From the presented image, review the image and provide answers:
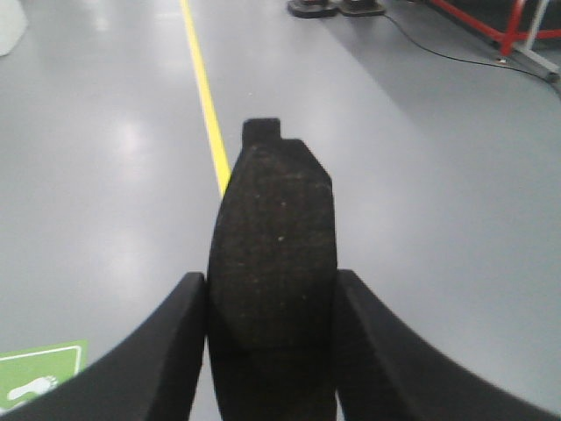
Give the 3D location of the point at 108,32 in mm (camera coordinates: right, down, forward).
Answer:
(-1154, -1148, 3095)

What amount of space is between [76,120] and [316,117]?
1198 millimetres

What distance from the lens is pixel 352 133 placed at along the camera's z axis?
209.8 centimetres

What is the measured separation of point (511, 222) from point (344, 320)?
1.76 m

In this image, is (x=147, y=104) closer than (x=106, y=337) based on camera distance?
No

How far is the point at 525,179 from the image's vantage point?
1.82m

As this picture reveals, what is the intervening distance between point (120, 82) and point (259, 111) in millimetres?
874

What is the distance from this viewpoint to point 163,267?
142.8 centimetres

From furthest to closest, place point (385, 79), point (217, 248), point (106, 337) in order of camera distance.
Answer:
point (385, 79), point (106, 337), point (217, 248)

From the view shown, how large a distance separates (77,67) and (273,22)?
1442 mm

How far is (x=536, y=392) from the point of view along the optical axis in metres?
1.16

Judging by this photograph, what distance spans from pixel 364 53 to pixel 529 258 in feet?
5.78

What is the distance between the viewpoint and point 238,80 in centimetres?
250.9

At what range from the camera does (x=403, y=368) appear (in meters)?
0.08

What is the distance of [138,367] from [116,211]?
1657 millimetres

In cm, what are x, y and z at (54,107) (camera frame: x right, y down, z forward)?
(-112.1, -44.6, 226.2)

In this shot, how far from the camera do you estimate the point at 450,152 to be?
1.98 meters

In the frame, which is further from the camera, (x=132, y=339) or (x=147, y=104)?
(x=147, y=104)

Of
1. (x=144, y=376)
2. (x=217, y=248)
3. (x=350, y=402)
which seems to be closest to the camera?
(x=144, y=376)

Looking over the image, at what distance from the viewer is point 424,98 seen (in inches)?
93.06

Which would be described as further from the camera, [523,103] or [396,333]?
[523,103]

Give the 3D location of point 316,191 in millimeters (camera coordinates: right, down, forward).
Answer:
(14, 0, 133)

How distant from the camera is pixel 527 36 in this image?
270.5 centimetres
